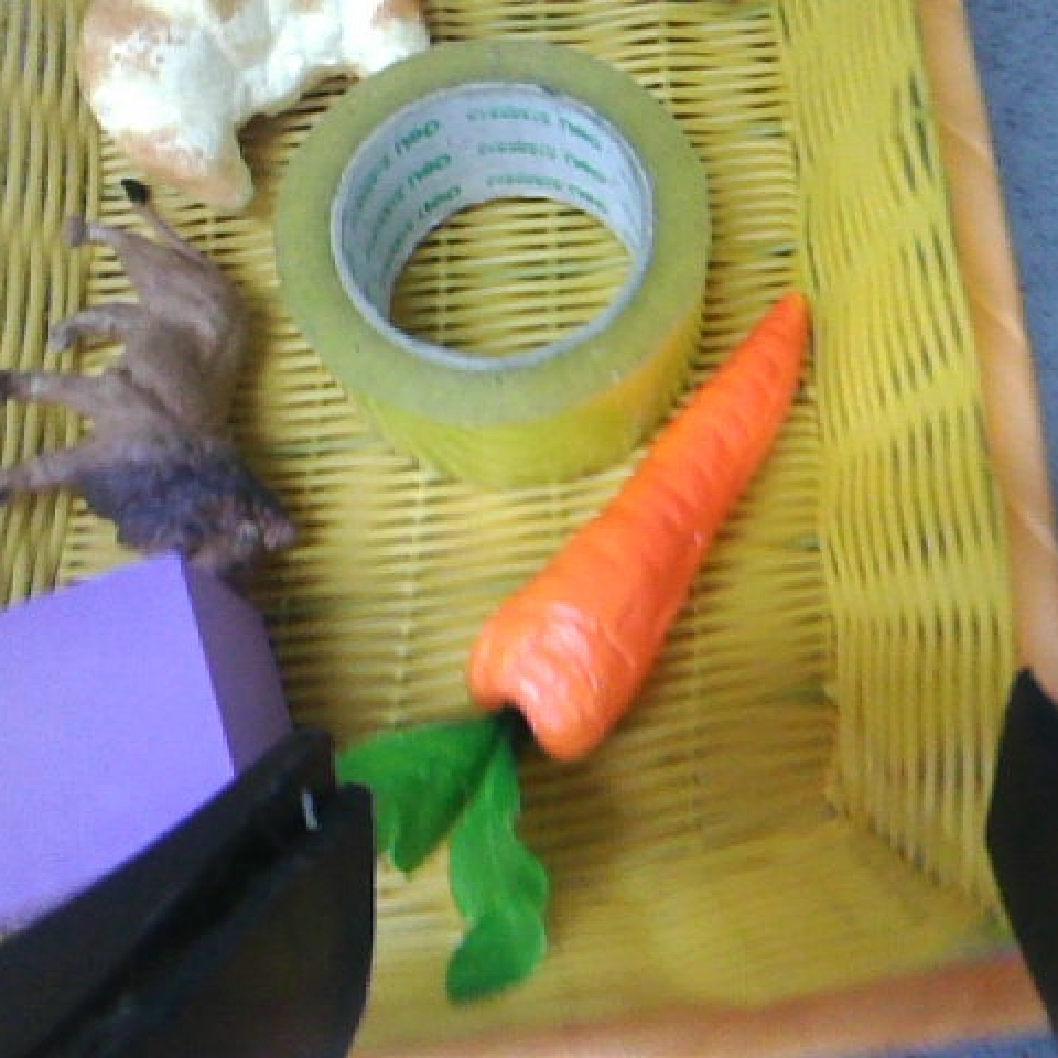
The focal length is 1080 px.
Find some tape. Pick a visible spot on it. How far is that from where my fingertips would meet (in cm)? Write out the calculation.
Where the fingertips would meet: pixel (680, 801), depth: about 11.7 cm
Tape: pixel (461, 126), depth: about 29.7 cm
Ahead = object depth - fingertip depth = 29.7 - 11.7 = 18.0 cm
Right of the fingertips: about -5.5 cm
Down from the fingertips: about -13.4 cm
Total distance = sqrt(ahead^2 + right^2 + down^2) = sqrt(18.0^2 + (-5.5)^2 + (-13.4)^2) = 23.1 cm
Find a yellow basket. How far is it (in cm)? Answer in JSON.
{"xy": [763, 854], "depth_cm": 26.3}
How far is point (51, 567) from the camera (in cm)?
29.4
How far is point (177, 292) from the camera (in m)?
0.297
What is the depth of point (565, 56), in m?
0.292
